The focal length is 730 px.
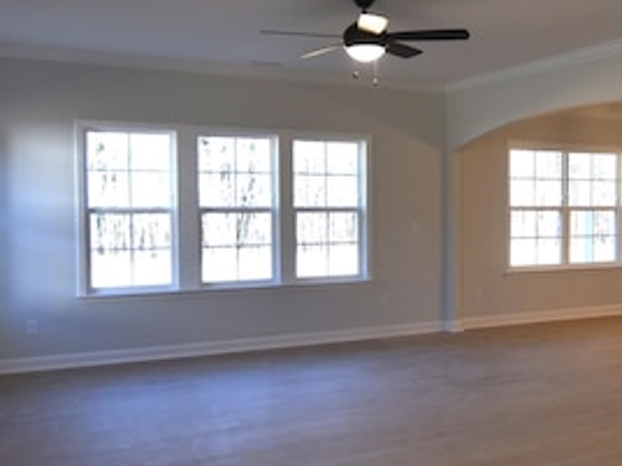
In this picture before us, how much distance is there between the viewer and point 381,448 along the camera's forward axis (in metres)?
4.37

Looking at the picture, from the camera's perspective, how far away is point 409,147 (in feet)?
26.3

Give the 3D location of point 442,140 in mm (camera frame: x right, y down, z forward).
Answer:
(1487, -1046, 8141)

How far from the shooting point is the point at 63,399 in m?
5.83

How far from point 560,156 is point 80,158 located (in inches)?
215

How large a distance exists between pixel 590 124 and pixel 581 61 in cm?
324

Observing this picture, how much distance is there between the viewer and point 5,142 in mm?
6747

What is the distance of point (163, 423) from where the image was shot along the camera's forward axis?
16.8ft

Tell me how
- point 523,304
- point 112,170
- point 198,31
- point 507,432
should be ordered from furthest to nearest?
point 523,304 → point 112,170 → point 198,31 → point 507,432

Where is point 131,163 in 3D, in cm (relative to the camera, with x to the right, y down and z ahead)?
(-160, -64, 718)

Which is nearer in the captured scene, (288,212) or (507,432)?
(507,432)

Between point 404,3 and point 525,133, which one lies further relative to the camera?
point 525,133

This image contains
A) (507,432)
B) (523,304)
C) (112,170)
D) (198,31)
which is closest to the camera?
(507,432)

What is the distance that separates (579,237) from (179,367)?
5.16 m

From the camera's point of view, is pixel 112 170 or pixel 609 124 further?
pixel 609 124

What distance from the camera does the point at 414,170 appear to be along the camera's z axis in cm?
806

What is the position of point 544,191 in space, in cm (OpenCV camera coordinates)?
(291, -52, 880)

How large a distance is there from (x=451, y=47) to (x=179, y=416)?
3.54 m

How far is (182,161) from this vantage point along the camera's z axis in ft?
23.8

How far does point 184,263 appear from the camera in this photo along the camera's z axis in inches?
287

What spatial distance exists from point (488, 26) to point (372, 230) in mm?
3099

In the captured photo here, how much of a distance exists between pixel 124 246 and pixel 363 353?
2.42m

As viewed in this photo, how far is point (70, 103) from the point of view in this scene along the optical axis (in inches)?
272
